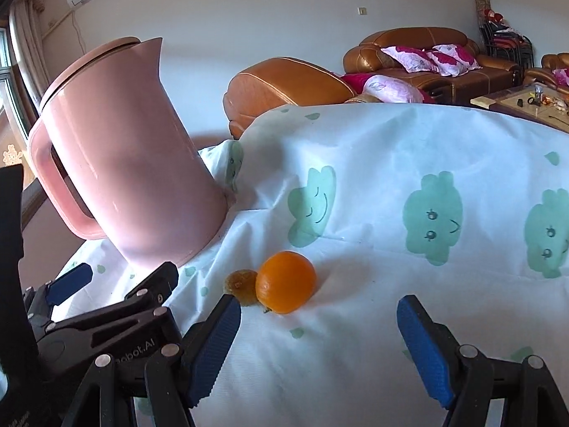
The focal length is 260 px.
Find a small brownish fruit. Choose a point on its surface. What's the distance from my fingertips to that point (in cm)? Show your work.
Where the fingertips would meet: at (319, 300), depth ≈ 12.9 cm
Small brownish fruit: at (241, 286), depth ≈ 15.7 cm
Forward = object depth - fingertip depth = 15.7 - 12.9 = 2.8 cm
Right of the fingertips ≈ -5.0 cm
Down from the fingertips ≈ 0.0 cm
Distance = sqrt(forward^2 + right^2 + down^2) = sqrt(2.8^2 + (-5.0)^2 + 0.0^2) = 5.7 cm
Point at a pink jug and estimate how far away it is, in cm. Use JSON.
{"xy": [123, 169], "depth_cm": 16.1}
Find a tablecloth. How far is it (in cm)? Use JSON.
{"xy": [398, 210], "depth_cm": 18.1}
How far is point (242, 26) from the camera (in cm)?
153.5
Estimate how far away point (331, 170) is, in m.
0.19
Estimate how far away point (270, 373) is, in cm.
12.9
